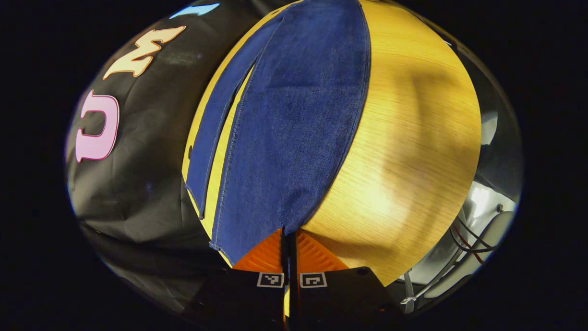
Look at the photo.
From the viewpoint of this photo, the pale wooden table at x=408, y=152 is 3.3 inches away.
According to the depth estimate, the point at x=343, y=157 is 4.6 inches from the camera.
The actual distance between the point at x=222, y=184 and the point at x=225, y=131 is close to 4.6 inches.
